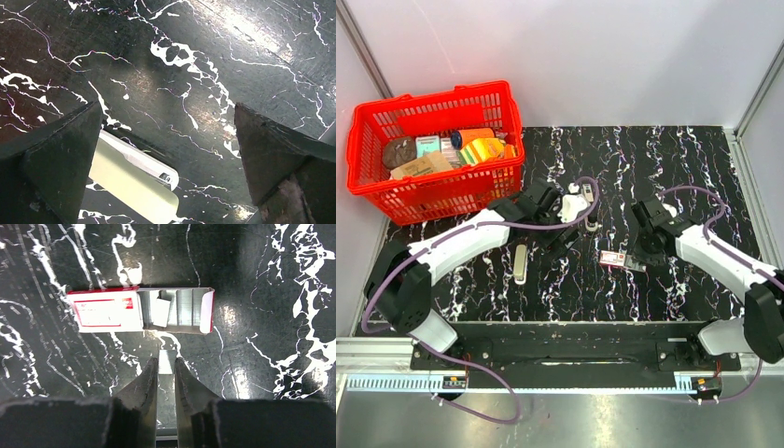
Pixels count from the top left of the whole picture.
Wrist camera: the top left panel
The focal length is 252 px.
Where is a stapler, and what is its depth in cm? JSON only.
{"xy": [133, 179], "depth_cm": 21.9}
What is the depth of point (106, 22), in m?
0.229
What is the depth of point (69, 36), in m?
0.232
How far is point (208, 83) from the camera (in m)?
0.246
